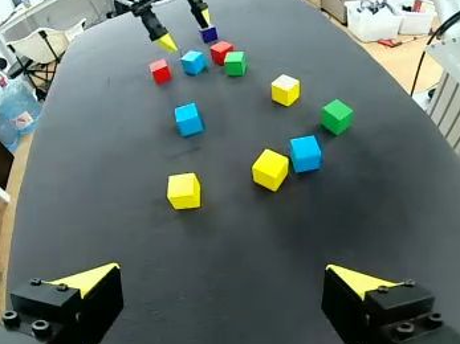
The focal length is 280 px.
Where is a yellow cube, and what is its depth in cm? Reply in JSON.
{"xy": [271, 164], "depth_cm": 30.6}
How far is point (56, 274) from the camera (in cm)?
30.1
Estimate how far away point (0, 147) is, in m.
1.538
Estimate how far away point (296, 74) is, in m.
0.435
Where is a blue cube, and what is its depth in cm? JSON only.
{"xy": [306, 155], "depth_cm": 30.5}
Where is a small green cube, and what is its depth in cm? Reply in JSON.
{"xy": [336, 118], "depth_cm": 33.0}
